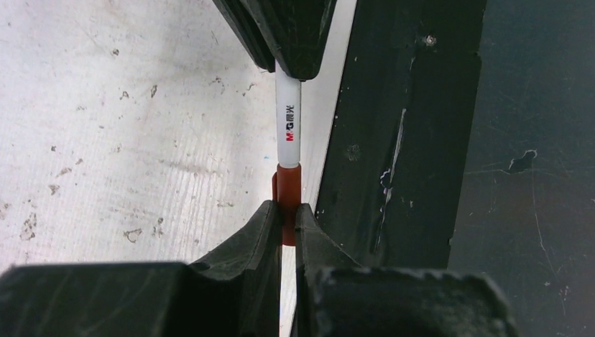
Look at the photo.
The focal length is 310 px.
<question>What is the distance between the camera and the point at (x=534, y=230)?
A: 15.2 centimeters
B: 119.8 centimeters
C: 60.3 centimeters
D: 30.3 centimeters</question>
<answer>D</answer>
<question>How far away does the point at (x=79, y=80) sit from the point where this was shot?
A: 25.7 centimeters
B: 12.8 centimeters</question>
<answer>A</answer>
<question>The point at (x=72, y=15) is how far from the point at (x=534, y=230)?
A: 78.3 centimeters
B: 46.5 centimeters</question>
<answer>B</answer>
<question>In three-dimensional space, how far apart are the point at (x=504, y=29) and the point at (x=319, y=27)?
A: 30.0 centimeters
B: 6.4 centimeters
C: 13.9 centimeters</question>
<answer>A</answer>
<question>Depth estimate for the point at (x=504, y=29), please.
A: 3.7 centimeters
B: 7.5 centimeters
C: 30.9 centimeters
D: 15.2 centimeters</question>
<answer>C</answer>
